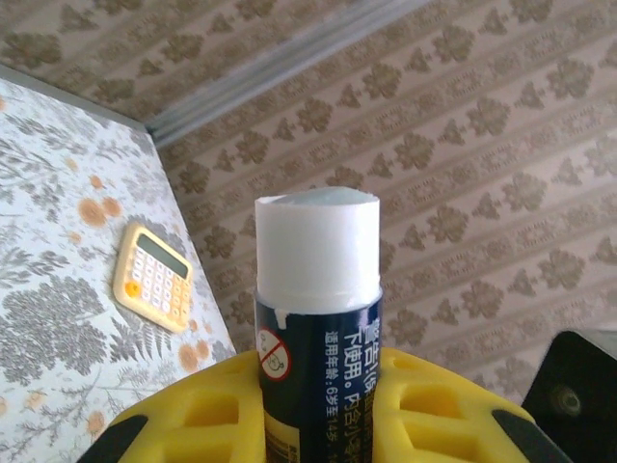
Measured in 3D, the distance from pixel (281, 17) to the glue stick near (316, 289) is 66.0 centimetres.
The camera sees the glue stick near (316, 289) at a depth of 6.3 centimetres.
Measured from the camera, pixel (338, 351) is 6.4 centimetres away.
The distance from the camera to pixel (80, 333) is 39.5 centimetres.
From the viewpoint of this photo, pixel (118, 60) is 55.0 centimetres away.
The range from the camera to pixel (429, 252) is 66.2 centimetres.
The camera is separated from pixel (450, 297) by 65.4 centimetres.
